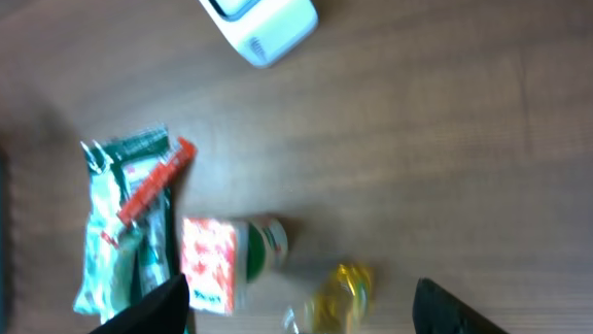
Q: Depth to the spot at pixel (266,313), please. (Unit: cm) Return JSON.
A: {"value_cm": 37.3}
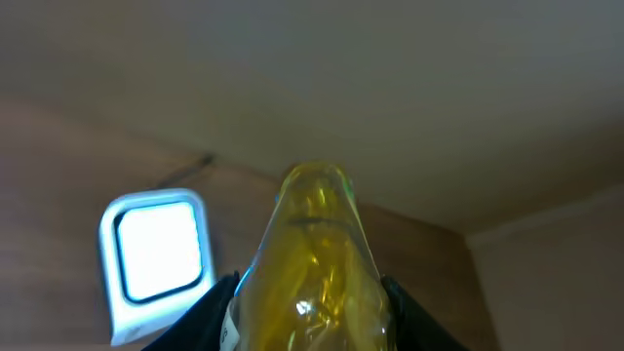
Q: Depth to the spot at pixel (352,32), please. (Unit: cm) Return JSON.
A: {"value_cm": 28.7}
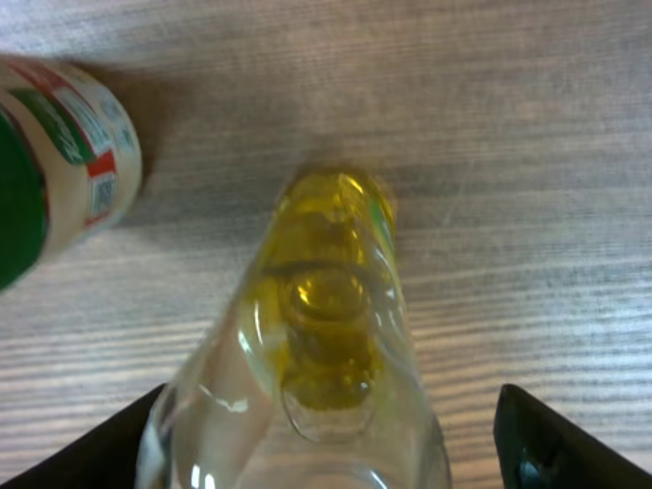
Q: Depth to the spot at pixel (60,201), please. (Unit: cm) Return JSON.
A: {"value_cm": 12.2}
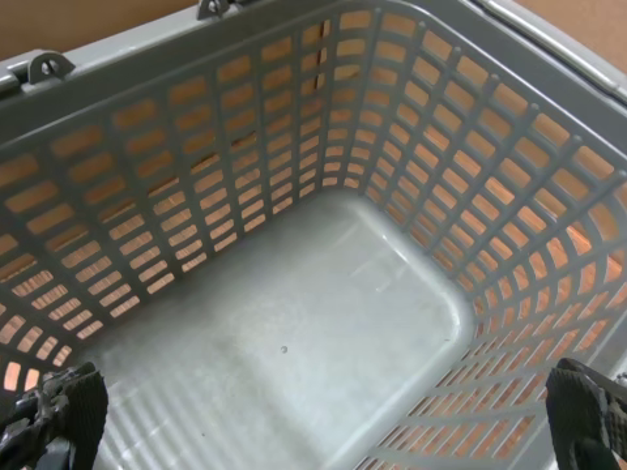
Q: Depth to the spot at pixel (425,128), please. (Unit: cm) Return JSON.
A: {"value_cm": 35.4}
